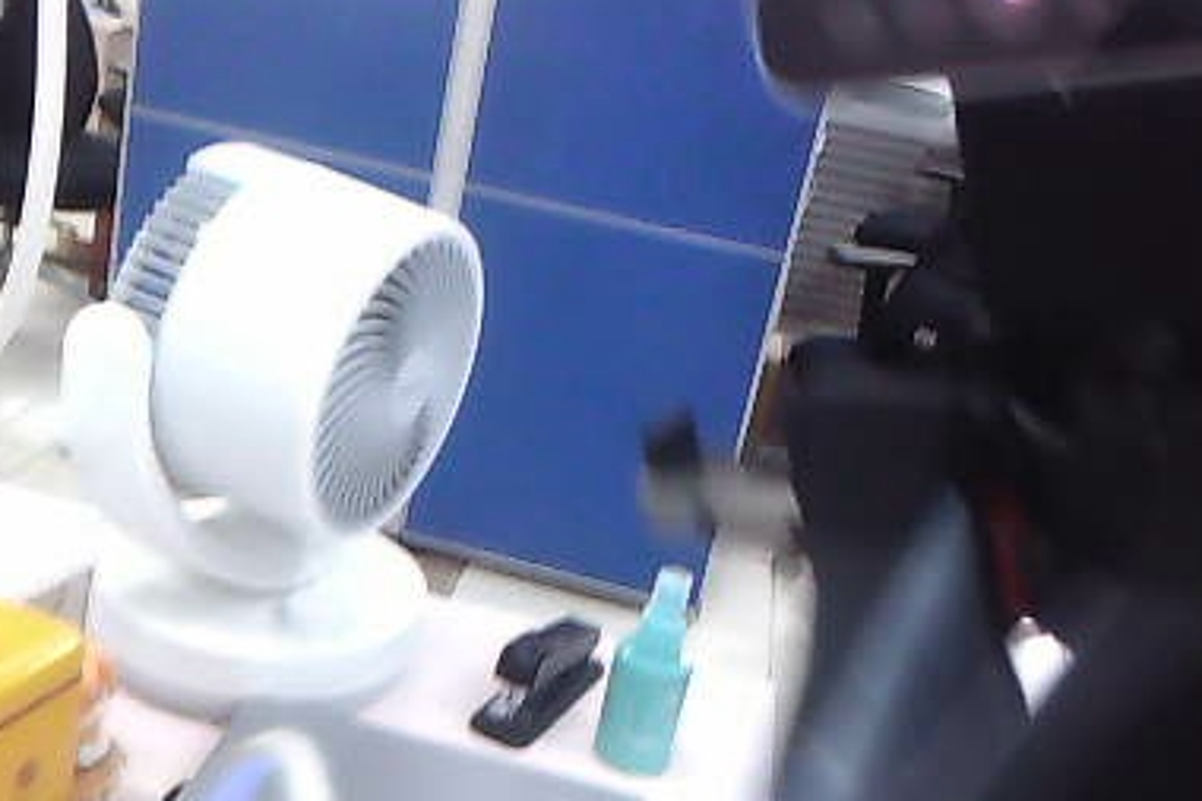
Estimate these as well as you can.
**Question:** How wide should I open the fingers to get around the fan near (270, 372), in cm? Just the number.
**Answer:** 21.4

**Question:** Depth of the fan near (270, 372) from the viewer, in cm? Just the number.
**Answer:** 73.8

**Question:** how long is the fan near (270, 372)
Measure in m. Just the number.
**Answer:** 0.308

